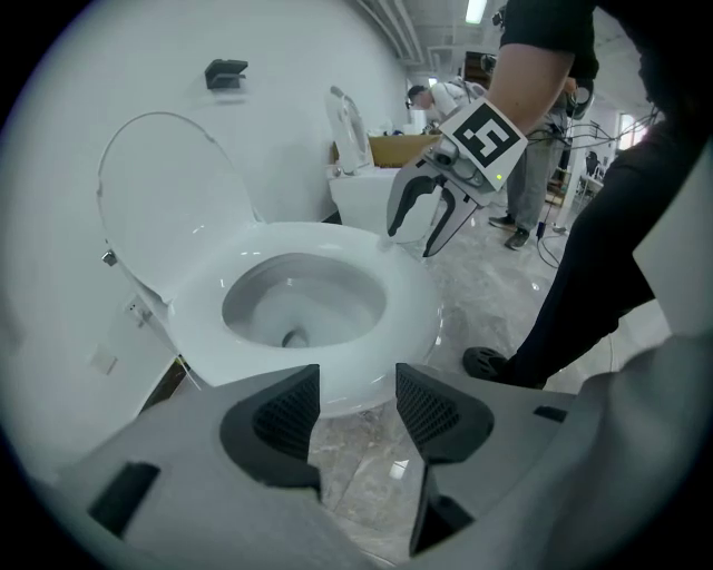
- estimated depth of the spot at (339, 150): 73 centimetres
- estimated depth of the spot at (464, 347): 52 centimetres
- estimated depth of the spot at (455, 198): 18 centimetres
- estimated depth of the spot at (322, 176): 106 centimetres
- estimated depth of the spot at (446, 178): 18 centimetres
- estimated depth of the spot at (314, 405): 8 centimetres
